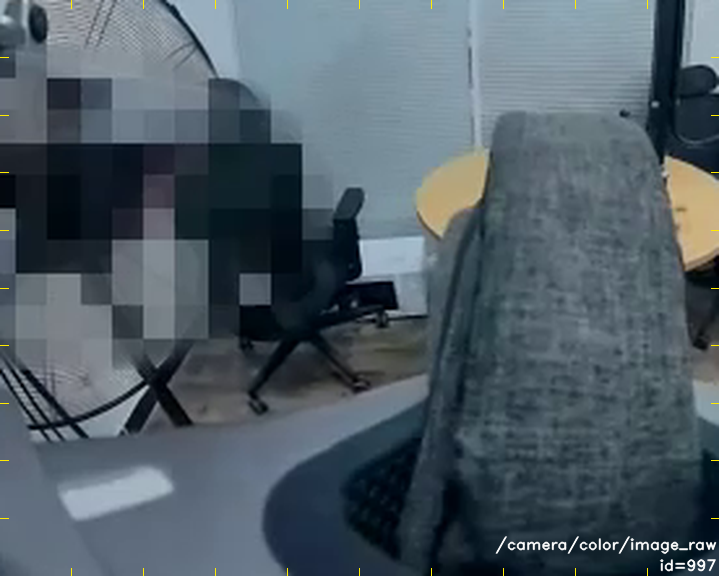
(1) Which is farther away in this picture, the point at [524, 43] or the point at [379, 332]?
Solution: the point at [379, 332]
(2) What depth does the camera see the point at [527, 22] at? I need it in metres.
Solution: 1.3 m
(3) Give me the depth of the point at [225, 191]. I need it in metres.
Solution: 1.1 m
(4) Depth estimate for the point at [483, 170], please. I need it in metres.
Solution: 1.2 m
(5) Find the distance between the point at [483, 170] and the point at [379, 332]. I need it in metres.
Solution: 0.9 m
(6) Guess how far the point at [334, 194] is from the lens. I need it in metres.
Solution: 2.0 m
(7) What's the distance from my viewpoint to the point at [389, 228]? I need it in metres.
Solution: 2.0 m
